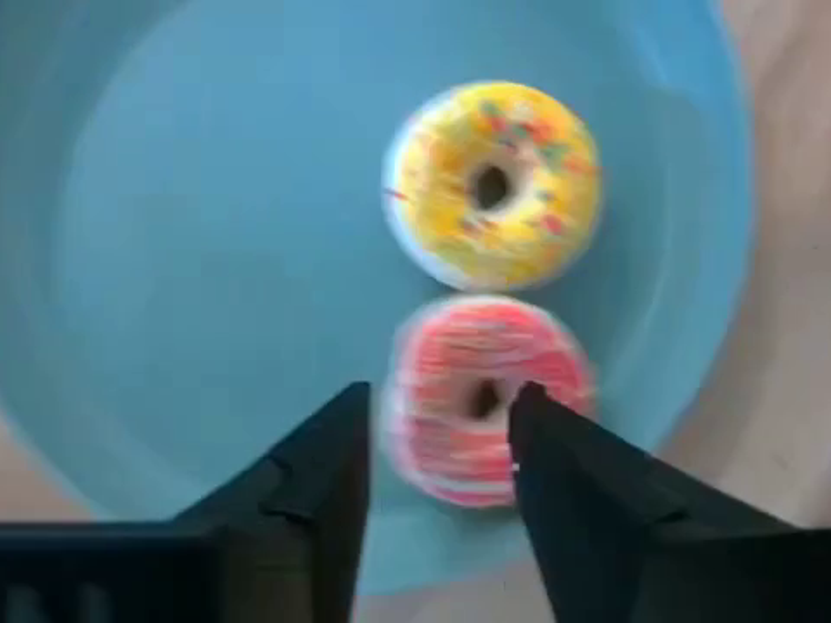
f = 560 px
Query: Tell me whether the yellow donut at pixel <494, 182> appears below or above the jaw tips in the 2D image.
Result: Above.
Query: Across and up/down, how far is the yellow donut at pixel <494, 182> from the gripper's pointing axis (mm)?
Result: 12 millimetres to the right, 40 millimetres up.
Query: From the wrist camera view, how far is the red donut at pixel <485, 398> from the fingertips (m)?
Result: 0.020 metres.
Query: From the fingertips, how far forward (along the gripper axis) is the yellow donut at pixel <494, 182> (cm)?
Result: 3.4 centimetres.
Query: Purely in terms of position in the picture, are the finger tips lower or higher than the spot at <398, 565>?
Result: Higher.
